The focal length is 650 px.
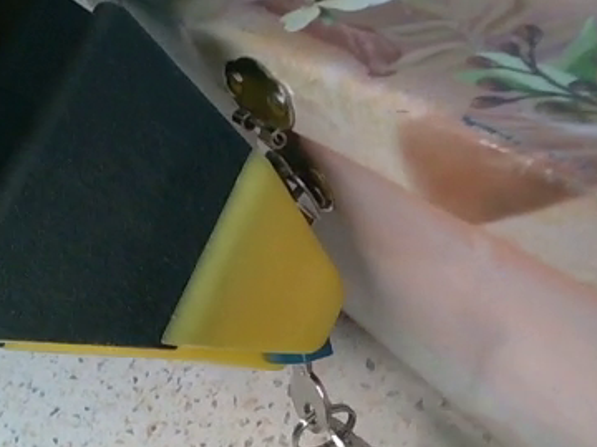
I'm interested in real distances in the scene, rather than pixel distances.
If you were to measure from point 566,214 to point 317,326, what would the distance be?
61 mm

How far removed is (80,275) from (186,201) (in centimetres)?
2.0

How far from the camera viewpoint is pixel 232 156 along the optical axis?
10.8 cm

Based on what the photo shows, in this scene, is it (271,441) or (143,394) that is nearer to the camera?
(271,441)

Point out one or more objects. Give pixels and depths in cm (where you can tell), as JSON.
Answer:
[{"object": "padlock", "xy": [307, 355], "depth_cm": 12.9}, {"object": "key", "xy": [319, 401]}]

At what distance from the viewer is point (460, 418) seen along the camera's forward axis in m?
0.179

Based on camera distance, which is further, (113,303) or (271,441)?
(271,441)

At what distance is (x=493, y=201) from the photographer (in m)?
0.084

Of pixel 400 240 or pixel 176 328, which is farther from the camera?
pixel 400 240

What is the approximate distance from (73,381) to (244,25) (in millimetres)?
174

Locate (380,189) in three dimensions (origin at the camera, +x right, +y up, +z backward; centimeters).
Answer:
(1.4, 0.6, -11.7)

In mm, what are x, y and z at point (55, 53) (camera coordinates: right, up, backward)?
(-39, 27, -104)

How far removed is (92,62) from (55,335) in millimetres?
42

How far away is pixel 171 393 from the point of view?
222 millimetres

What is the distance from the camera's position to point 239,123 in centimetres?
13.6

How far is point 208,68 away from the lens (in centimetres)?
13.7

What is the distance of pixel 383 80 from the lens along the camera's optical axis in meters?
0.095

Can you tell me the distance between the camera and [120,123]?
10.2 cm
